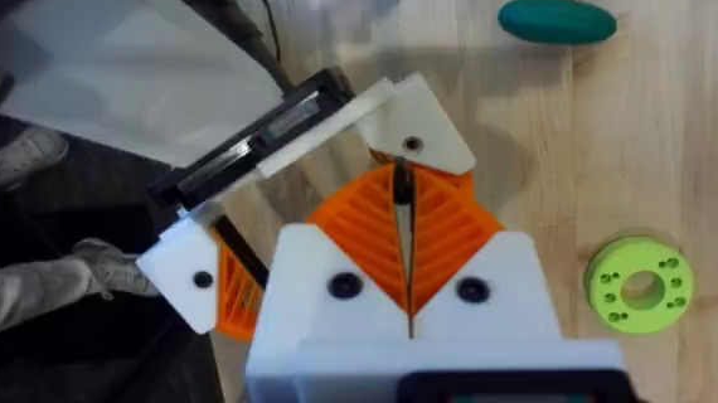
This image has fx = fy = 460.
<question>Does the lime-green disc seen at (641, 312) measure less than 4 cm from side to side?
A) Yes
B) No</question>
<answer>B</answer>
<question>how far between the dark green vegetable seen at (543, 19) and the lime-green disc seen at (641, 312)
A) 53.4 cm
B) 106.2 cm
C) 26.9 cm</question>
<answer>C</answer>
